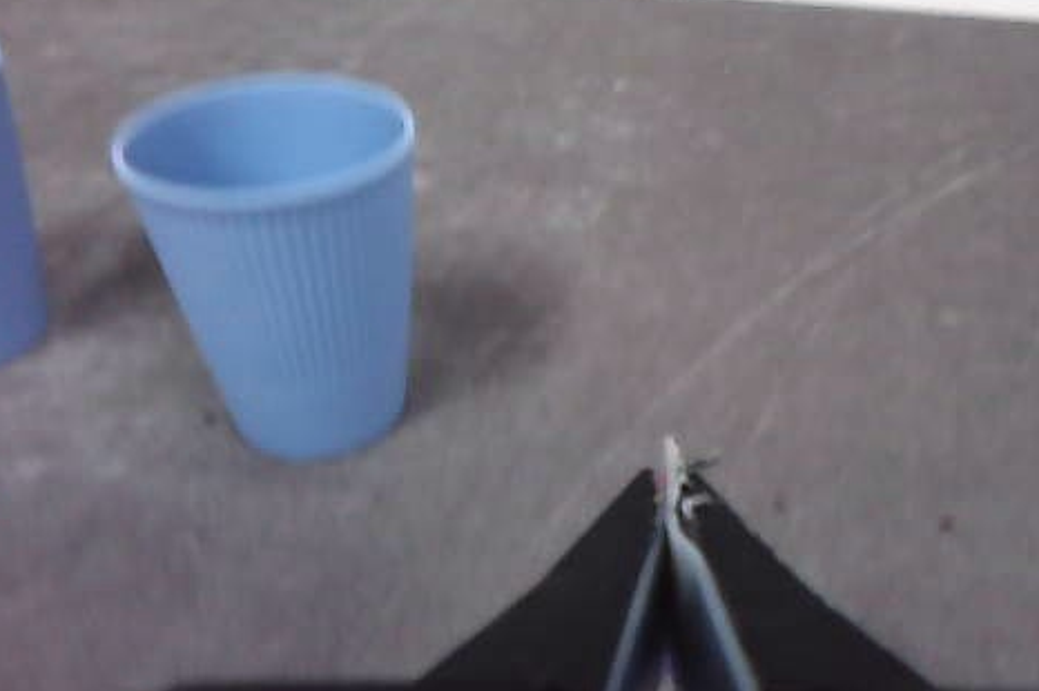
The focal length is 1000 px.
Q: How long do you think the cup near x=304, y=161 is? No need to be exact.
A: about 0.12 m
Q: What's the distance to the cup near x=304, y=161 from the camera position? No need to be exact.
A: about 0.33 m
